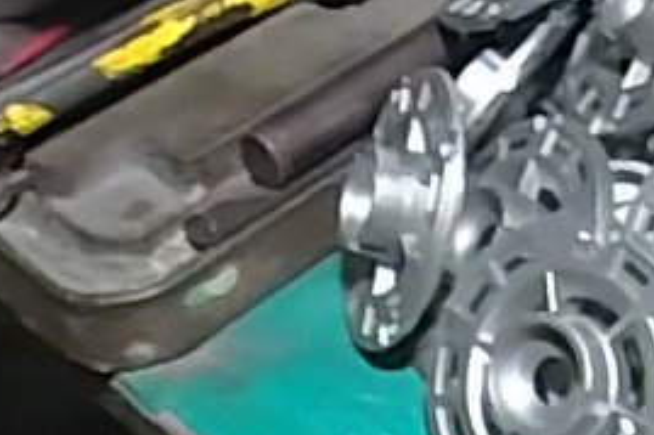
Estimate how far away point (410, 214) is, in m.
0.553
